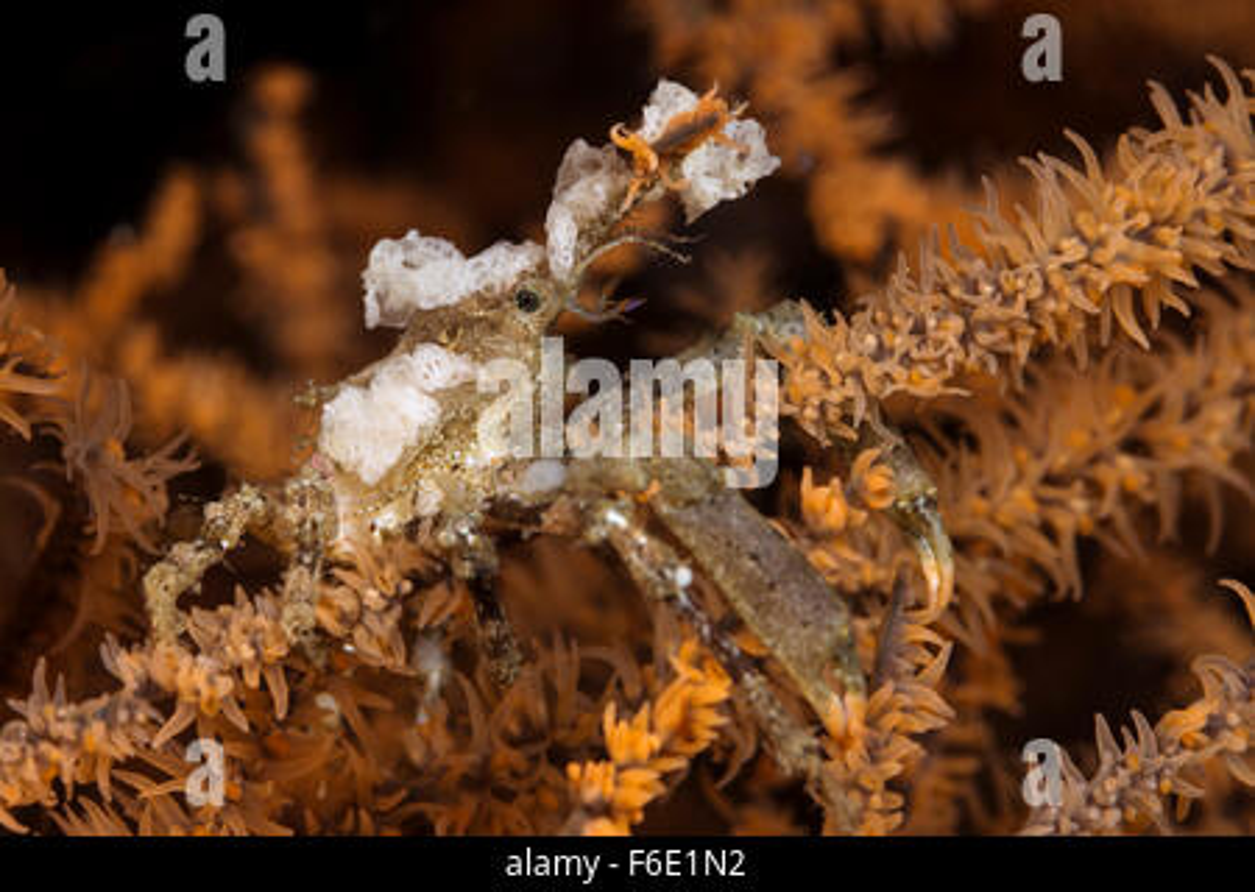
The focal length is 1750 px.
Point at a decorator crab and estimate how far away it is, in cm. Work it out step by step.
Position in the image: (620, 505)
Endpoints: (324, 388), (944, 533)
Apparent size = sqrt((944 - 324)^2 + (533 - 388)^2) = 637 px
True size: about 3.0 cm
Distance from the camera = focal length * true size / apparent size = 1750 * 3.0 / 637 = 8.2 cm
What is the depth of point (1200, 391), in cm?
9.4
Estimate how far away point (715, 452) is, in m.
0.082
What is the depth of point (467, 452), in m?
0.084
